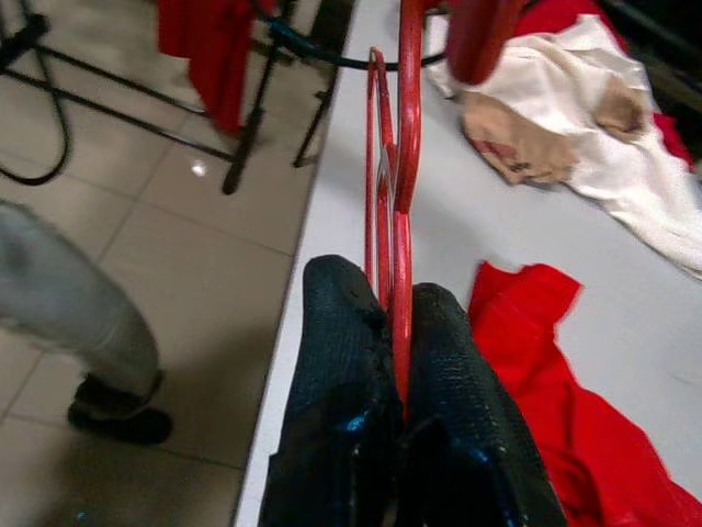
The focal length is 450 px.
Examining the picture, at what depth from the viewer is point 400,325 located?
0.232ft

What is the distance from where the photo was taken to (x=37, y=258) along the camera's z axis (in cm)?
39.6

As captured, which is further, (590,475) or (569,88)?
(569,88)

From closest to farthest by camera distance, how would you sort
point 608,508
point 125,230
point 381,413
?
1. point 381,413
2. point 608,508
3. point 125,230

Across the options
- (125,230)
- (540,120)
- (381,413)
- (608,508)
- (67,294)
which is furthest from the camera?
(125,230)

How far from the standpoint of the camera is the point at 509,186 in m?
0.52

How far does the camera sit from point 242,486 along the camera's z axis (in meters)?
0.24

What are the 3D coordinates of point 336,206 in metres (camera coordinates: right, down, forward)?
(-0.012, -0.045, 0.383)

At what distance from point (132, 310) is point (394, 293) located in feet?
1.77

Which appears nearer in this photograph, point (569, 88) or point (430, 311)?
point (430, 311)

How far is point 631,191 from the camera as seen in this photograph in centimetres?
59.0

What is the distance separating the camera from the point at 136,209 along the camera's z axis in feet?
3.41

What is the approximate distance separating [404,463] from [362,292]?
2.8cm

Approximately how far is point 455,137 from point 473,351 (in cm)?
49.9

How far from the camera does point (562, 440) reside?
0.31m

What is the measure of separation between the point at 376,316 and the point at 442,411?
0.061 feet

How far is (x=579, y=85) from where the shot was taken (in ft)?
1.82

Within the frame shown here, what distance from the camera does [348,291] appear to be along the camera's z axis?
75mm

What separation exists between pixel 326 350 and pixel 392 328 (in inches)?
0.51

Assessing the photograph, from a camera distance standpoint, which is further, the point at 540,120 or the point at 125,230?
the point at 125,230

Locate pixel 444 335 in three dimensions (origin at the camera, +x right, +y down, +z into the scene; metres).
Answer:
(0.015, 0.012, 0.069)

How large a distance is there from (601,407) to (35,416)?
870 mm

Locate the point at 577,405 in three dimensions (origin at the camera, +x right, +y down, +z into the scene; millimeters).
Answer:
(168, 109, 328)
